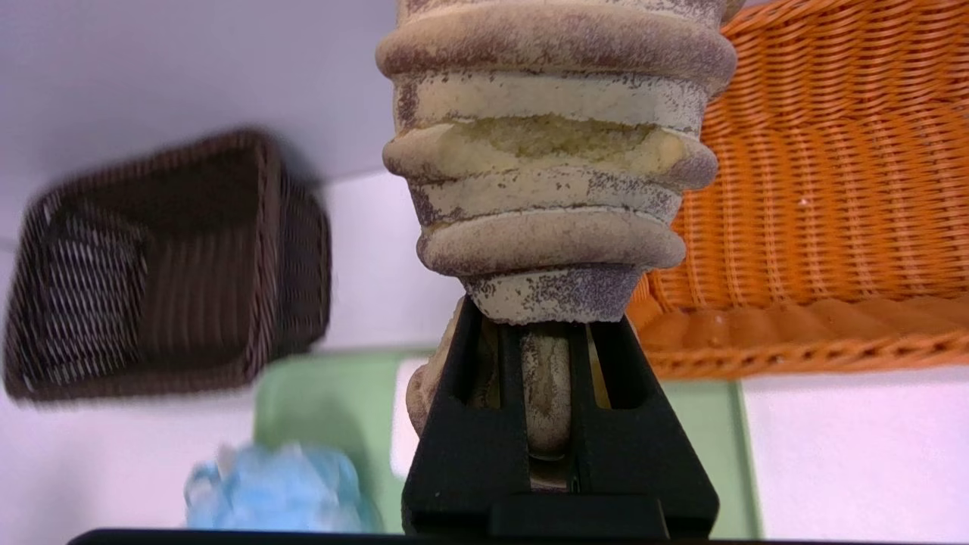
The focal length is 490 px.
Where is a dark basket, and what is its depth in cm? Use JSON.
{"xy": [169, 292], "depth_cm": 50.7}
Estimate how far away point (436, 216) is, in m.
0.083
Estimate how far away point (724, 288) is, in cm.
31.5
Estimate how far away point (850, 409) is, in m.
0.288
